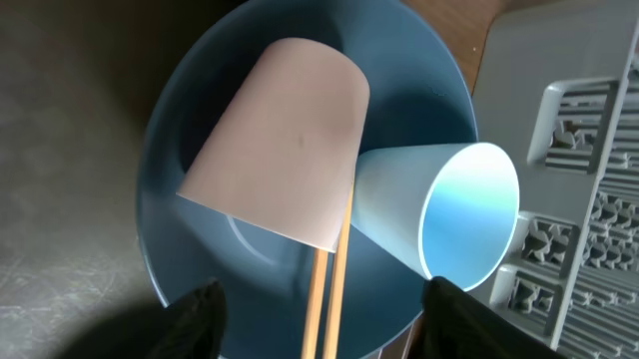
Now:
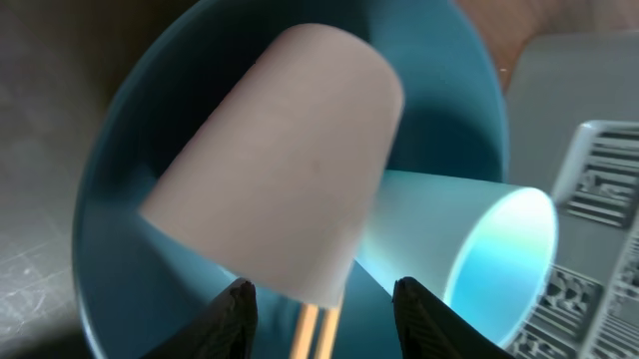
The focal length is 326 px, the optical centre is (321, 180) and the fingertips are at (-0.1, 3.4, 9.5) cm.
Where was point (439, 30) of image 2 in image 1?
[396, 27]
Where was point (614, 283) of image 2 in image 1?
[588, 222]
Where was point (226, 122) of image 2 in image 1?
[231, 121]
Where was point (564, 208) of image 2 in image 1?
[541, 164]
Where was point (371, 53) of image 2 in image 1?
[337, 54]
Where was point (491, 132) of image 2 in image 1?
[458, 104]
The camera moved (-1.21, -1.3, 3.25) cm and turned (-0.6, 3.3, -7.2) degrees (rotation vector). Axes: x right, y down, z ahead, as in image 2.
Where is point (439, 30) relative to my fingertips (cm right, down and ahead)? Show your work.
Match in image 1: (396, 27)
Lens distortion: small
Without the rotation = (396, 27) rotated by (0.6, -3.3, 7.2) degrees = (395, 34)
Disparity in x = 395 - 439 = -44 px
Pixels from centre = 395 - 321 = 74 px
Depth = (focal length * move right - pixels from centre * move ahead) / disparity = (326 * (-1.21) - 74 * 3.25) / (-44) = (-394.46 - 240.5) / (-44) = -634.96 / (-44) = 14.4 cm
Right of the camera = (x - centre x) * depth / focal length = (439 - 321) * 14.4 / 326 = 5.2 cm
Down from the camera = (y - centre y) * depth / focal length = (30 - 180) * 14.4 / 326 = -6.6 cm
From the fingertips = (right, down, depth) - fingertips = (5.2, -6.6, 14.4) - (-0.1, 3.4, 9.5) = (5.3, -10.0, 4.9) cm
Between the fingers? no
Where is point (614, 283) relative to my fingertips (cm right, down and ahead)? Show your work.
Match in image 1: (588, 222)
Lens distortion: small
Without the rotation = (588, 222) rotated by (0.6, -3.3, 7.2) degrees = (551, 247)
Disparity in x = 551 - 614 = -63 px
Pixels from centre = 551 - 321 = 230 px
Depth = (focal length * move right - pixels from centre * move ahead) / disparity = (326 * (-1.21) - 230 * 3.25) / (-63) = (-394.46 - 747.5) / (-63) = -1141.96 / (-63) = 18.1 cm
Right of the camera ≈ 16.5 cm
Down from the camera ≈ 5.8 cm
From the fingertips = (right, down, depth) - fingertips = (16.5, 5.8, 18.1) - (-0.1, 3.4, 9.5) = (16.6, 2.4, 8.6) cm
Between the fingers? no
